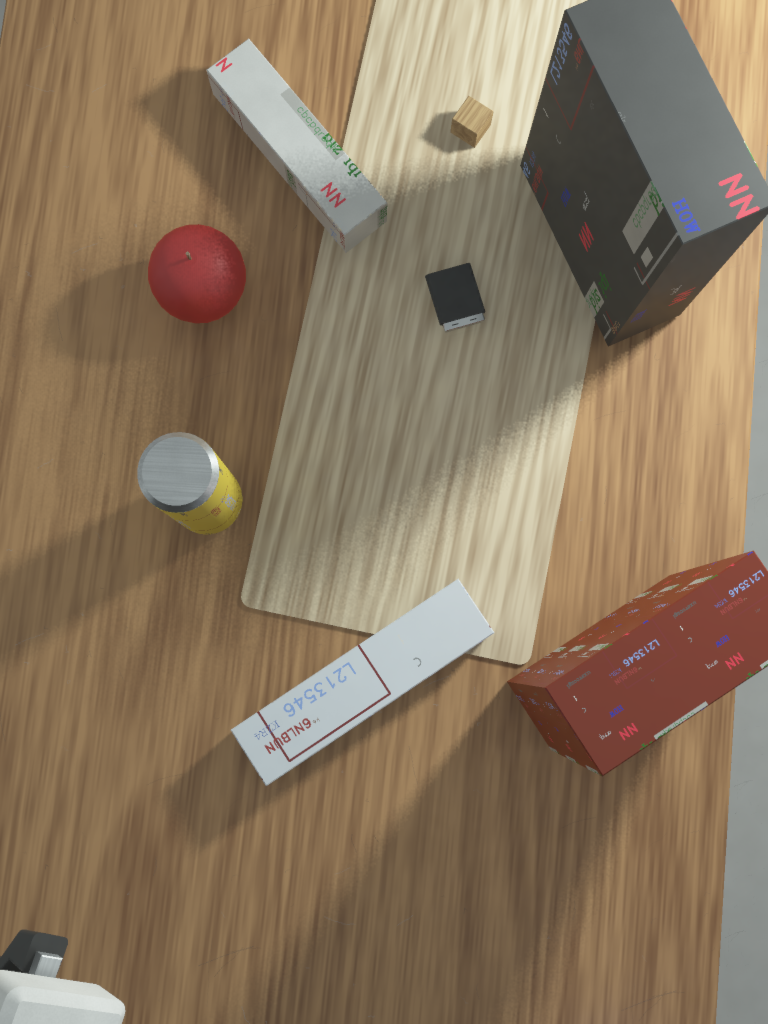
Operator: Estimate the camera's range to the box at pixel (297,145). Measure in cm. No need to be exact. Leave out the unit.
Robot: 85
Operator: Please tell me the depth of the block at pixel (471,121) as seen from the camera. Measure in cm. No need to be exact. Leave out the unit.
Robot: 87
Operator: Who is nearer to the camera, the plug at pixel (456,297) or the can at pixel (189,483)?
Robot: can
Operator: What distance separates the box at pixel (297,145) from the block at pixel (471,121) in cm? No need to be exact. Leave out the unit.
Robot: 14
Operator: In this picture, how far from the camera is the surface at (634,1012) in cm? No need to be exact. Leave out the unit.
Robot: 81
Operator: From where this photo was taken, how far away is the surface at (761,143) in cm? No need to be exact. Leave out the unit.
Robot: 89
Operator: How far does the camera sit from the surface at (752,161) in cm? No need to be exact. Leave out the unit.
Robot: 66
